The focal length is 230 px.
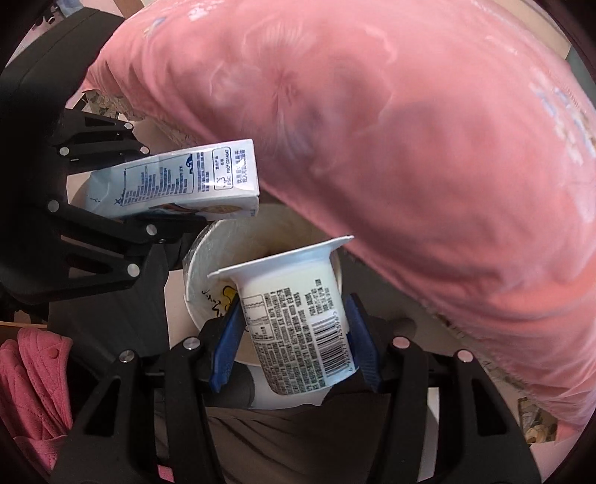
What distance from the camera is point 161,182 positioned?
0.115 m

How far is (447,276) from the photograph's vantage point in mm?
144

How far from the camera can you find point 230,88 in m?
0.155

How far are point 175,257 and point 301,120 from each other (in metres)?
0.292

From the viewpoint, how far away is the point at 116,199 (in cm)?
10.6

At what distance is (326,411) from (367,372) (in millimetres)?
212

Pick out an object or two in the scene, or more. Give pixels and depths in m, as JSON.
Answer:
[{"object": "round white bin", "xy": [209, 242], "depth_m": 0.357}, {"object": "white yogurt cup", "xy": [298, 317], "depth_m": 0.088}]

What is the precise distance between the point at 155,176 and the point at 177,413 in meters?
0.123

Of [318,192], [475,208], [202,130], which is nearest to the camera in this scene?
[475,208]

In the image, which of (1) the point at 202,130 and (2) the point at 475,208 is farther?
(1) the point at 202,130

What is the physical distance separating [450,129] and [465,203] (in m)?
0.044

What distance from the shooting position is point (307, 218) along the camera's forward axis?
0.232 metres

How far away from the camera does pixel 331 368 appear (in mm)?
86

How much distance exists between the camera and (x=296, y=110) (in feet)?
0.463

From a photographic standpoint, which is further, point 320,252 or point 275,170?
point 275,170

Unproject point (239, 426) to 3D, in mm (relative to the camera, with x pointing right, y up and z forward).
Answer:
(-68, -219, 203)

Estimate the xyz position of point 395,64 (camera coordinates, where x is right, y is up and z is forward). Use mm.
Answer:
(61, 109, 96)

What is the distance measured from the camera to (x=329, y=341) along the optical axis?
0.291ft
